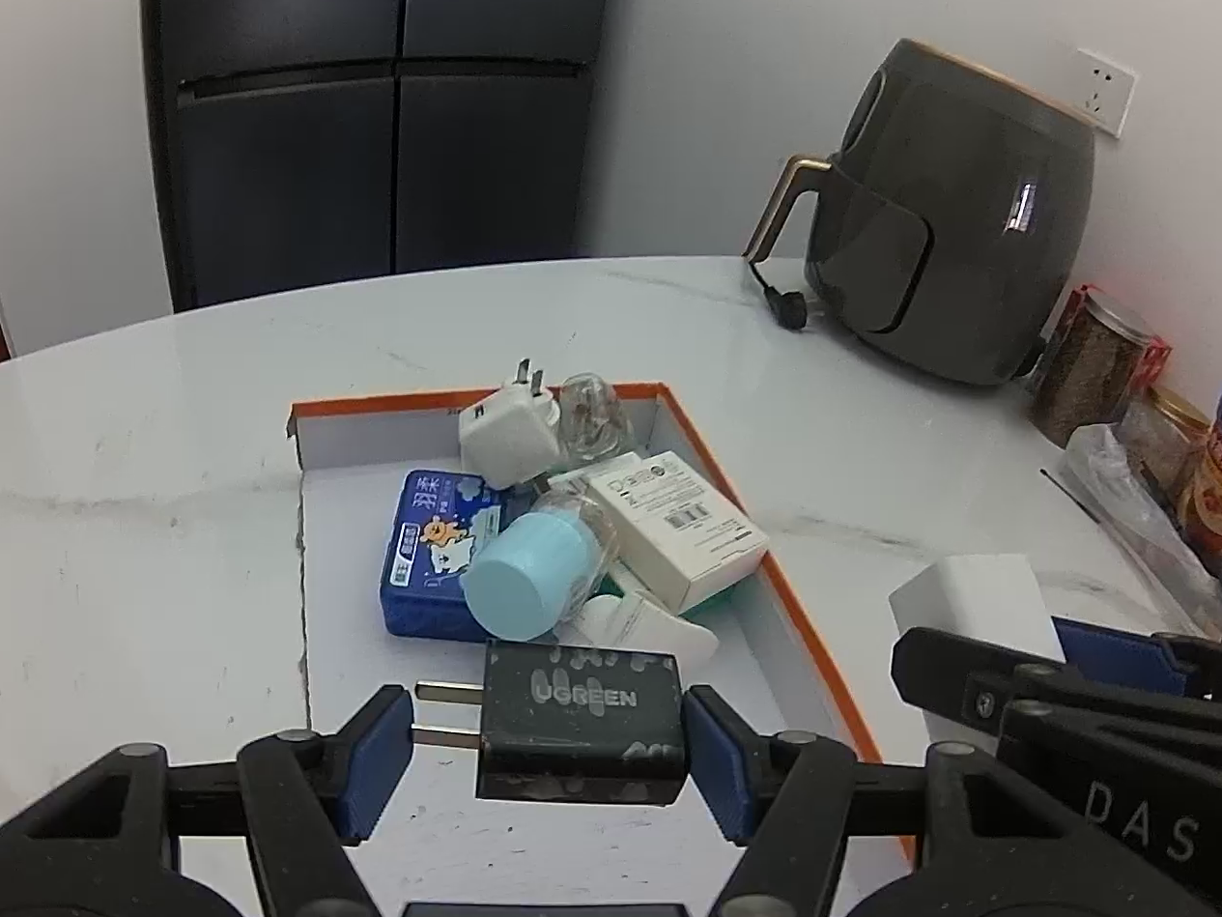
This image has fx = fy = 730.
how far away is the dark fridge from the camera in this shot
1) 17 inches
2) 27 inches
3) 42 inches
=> 3
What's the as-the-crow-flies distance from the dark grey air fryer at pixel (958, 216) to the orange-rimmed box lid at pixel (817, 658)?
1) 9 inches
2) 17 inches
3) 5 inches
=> 2
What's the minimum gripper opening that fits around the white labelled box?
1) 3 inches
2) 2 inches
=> 1
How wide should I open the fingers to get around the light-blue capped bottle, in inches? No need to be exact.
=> 2 inches
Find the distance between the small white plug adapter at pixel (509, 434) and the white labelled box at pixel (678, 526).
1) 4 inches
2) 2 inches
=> 1
